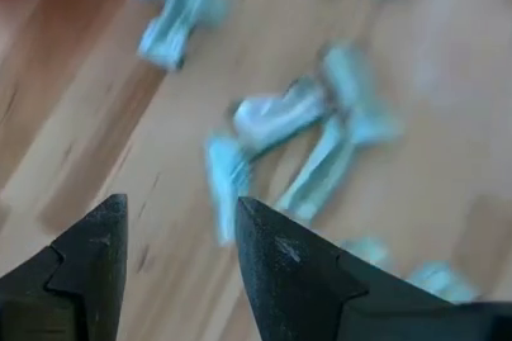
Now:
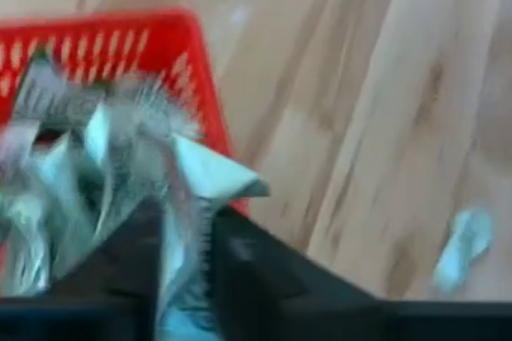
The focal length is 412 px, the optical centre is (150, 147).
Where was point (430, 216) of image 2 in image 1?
out of view
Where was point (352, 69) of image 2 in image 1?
out of view
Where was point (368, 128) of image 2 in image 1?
out of view
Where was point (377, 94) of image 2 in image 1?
out of view
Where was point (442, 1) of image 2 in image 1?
out of view
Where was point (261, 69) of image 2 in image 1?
out of view
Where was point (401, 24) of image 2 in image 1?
out of view
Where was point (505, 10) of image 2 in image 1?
out of view
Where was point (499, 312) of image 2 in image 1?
on the gripper
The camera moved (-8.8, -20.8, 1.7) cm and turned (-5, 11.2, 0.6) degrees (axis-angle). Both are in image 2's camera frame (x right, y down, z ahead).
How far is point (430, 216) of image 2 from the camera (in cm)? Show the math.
Match in image 1: out of view, so can't triangulate
Depth ≈ 26.2 cm
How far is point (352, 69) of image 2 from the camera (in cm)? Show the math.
Match in image 1: out of view, so can't triangulate
Depth ≈ 26.8 cm
